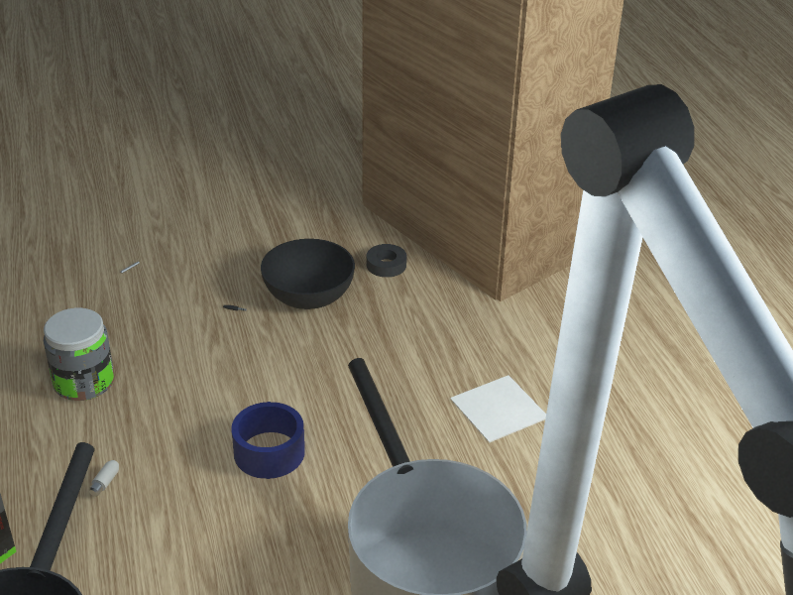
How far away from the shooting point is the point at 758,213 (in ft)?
6.692

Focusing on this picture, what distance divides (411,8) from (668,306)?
23.51 inches

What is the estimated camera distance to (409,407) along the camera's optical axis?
5.394 feet

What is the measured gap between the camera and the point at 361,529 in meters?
1.395

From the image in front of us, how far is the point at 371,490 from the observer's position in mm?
1383

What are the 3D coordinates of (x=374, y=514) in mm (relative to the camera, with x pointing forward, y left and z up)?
(1412, 26, -257)

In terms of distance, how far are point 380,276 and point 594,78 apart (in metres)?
0.452

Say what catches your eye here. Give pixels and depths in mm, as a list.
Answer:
- plug (104, 477): 1506 mm
- pot (428, 520): 1464 mm

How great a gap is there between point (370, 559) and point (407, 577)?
0.052 metres

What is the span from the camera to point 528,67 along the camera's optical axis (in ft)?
5.247

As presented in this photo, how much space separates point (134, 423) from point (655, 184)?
0.961m

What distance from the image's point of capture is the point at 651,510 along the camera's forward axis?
4.929 feet

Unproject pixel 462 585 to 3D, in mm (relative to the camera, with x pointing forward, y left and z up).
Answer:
(1399, -78, -339)

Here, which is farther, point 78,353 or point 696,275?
point 78,353

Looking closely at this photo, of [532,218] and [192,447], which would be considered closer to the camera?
[192,447]

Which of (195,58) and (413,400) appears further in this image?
(195,58)

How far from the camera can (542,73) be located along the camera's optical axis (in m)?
1.625

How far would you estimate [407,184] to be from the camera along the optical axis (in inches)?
75.02
